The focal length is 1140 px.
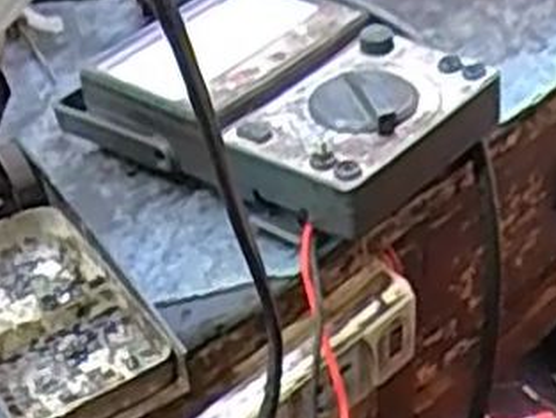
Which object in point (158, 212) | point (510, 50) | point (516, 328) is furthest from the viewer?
point (516, 328)

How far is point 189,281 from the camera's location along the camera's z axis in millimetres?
477

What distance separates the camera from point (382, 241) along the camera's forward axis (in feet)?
1.69

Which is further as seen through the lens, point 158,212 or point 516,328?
point 516,328

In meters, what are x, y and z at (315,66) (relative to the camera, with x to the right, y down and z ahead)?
(0.017, -0.064, 0.519)

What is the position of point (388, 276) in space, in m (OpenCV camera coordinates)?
(0.049, 0.030, 0.504)

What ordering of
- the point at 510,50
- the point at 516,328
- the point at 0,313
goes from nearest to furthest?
the point at 0,313 < the point at 510,50 < the point at 516,328

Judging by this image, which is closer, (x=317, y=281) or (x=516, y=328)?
(x=317, y=281)

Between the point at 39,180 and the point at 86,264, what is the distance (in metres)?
0.04

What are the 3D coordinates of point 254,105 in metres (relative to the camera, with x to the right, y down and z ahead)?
(-0.010, -0.045, 0.499)

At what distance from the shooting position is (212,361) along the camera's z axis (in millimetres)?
459

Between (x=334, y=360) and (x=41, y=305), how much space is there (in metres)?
0.12

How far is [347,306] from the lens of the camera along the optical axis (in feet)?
1.66

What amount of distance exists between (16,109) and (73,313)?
178 mm

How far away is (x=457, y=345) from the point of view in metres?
0.67

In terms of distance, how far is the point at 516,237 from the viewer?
2.234ft

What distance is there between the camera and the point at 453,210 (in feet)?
1.88

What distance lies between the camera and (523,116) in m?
0.56

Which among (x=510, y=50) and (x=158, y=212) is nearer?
(x=158, y=212)

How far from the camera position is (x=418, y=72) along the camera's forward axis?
0.51 metres

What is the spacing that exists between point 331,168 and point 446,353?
9.73 inches

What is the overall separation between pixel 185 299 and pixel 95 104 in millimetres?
120
